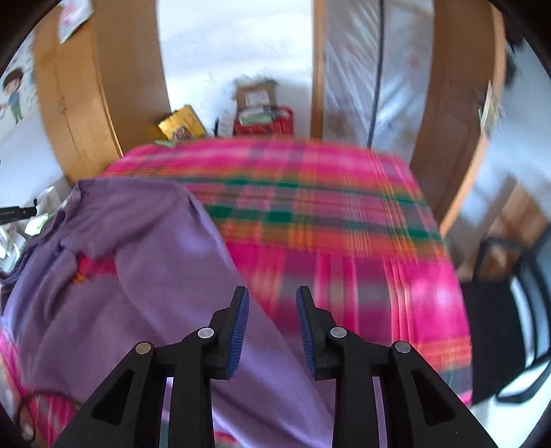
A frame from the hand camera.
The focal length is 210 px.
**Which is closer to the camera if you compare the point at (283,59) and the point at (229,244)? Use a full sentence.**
Depth-wise, of the point at (283,59) and the point at (229,244), the nearer is the point at (229,244).

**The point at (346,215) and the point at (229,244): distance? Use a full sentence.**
The point at (346,215) and the point at (229,244) sit about 16.9 centimeters from each other.

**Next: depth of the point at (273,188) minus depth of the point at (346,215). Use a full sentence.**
The extra depth of the point at (273,188) over the point at (346,215) is 4.5 centimeters.

